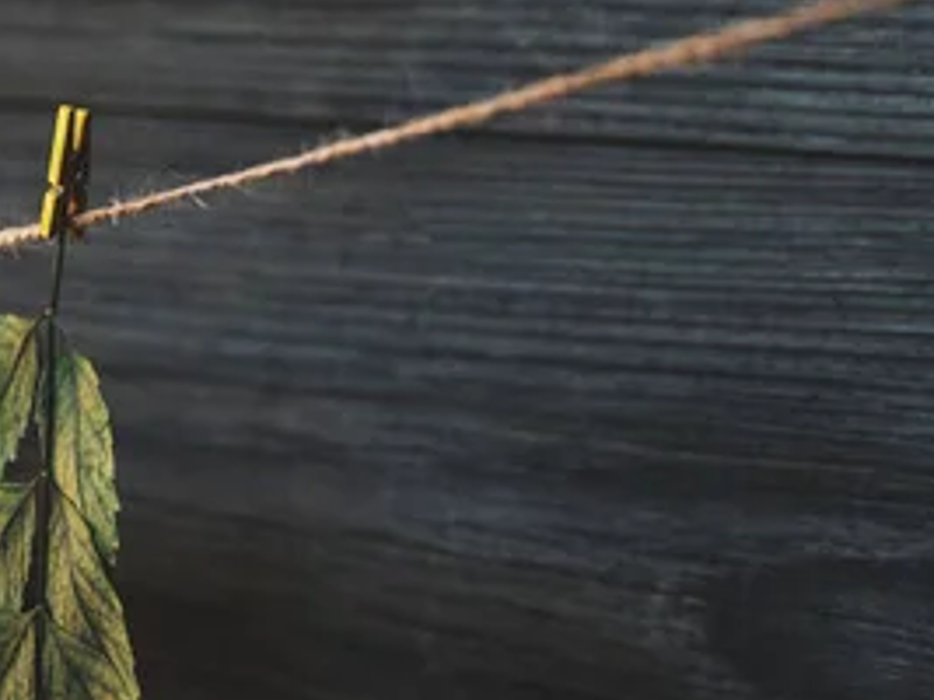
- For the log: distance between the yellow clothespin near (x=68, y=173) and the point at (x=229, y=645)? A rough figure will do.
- 14 centimeters.
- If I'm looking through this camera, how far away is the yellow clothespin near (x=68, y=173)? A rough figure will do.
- 66 centimeters.
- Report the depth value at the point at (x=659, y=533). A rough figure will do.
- 68 centimeters.
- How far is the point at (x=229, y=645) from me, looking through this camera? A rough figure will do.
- 74 centimeters.
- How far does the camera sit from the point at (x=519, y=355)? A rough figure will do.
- 70 centimeters.
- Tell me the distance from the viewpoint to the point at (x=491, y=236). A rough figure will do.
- 70 centimeters.
